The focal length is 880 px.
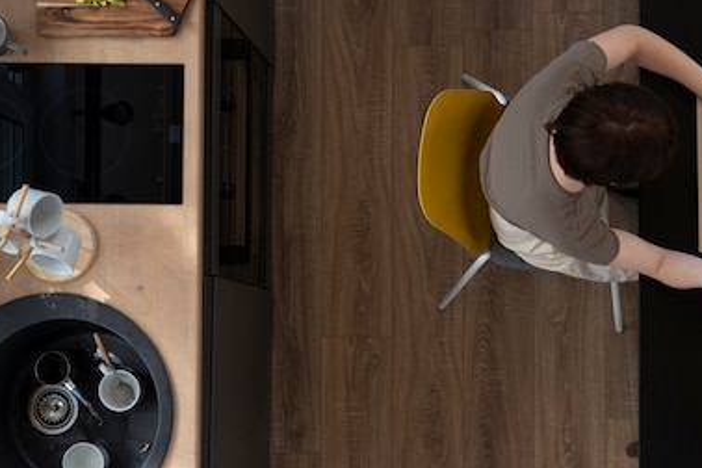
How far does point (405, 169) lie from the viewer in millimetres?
2691

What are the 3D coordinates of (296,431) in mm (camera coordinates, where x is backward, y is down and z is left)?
(-2689, 586, 161)

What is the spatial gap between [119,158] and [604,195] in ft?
3.51

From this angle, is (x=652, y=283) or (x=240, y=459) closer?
(x=652, y=283)

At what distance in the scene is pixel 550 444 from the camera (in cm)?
265

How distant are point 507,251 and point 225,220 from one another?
689mm

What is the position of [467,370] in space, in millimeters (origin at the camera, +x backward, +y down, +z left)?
(-2660, 406, -348)

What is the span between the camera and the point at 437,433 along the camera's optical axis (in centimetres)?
266

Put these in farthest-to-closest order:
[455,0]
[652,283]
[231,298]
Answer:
[455,0] > [231,298] > [652,283]

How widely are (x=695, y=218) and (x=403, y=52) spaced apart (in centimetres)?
118

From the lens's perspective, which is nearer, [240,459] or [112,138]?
[112,138]

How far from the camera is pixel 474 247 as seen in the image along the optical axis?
2049mm

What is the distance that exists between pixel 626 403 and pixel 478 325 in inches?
19.5

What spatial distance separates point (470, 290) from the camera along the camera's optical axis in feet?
8.74

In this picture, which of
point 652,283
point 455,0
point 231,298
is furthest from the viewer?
point 455,0

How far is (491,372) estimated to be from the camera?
2.66 m

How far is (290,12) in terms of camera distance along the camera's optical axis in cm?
273

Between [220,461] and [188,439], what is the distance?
0.80ft

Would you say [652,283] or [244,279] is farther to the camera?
[244,279]

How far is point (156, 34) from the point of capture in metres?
1.85

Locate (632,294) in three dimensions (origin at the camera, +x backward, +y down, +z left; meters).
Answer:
(-2.63, 0.18, -0.84)

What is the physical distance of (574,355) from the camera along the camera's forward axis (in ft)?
8.69

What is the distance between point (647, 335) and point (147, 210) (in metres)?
1.05
